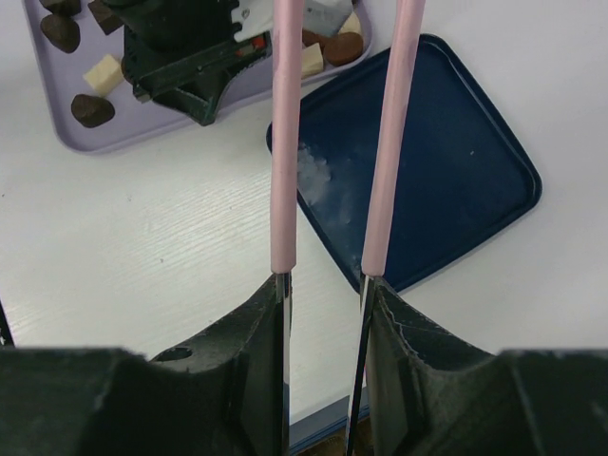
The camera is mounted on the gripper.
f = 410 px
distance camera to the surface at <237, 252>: 366 mm
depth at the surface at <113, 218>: 382 mm
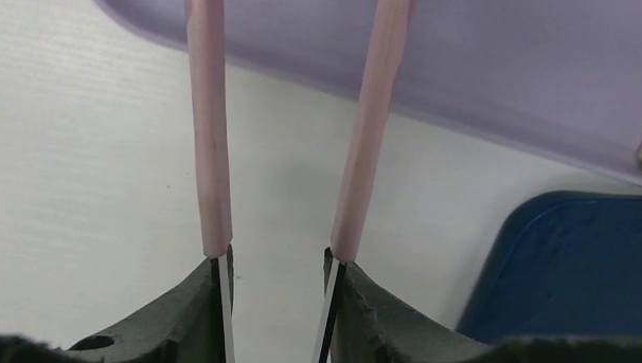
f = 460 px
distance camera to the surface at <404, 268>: 215 mm
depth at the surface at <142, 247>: 188 mm
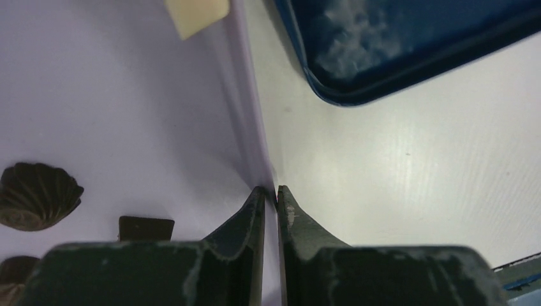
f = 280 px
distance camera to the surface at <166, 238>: 154 mm
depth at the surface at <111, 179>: 127 mm
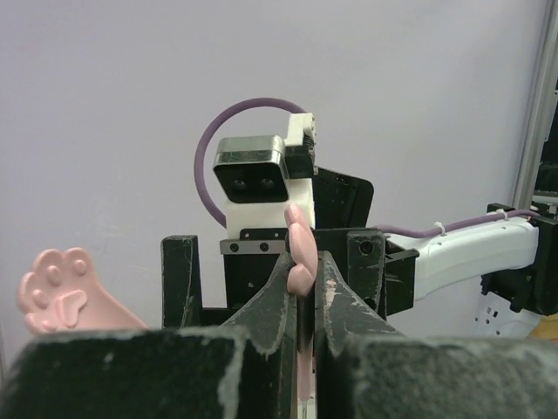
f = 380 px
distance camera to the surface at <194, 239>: 242 mm
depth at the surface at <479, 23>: 641 mm
